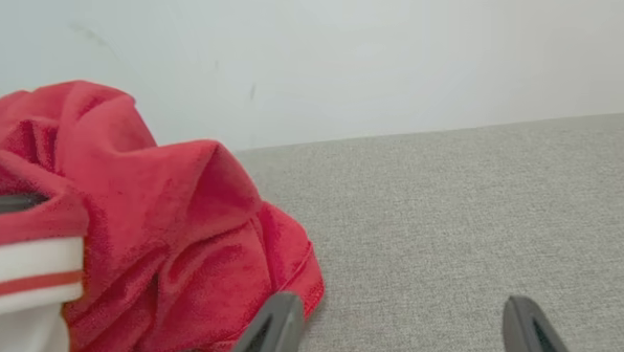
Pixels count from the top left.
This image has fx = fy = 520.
Is the gap between the camera and pixel (75, 125) smaller than 9.9 centimeters? Answer: no
Length of the straight line joining pixel (172, 349) and pixel (490, 246) in cm? Answer in a sentence. Answer: The distance from pixel (172, 349) to pixel (490, 246) is 15 centimeters.
Estimate how far from the lens pixel (490, 246) is. Use cm. Answer in a sentence. Answer: The camera sees pixel (490, 246) at a depth of 25 centimeters.
Which is farther away in this picture, pixel (620, 16) or pixel (172, 349)? Answer in a sentence. Answer: Ranking pixel (620, 16) and pixel (172, 349) by depth, the farther comes out as pixel (620, 16).
How much distance separates the camera from pixel (329, 315) in cm? Answer in a sentence. Answer: The depth at pixel (329, 315) is 22 centimeters.
Estimate the camera's range to pixel (524, 216). Use cm. Answer in a sentence. Answer: Pixel (524, 216) appears at a camera distance of 27 centimeters.
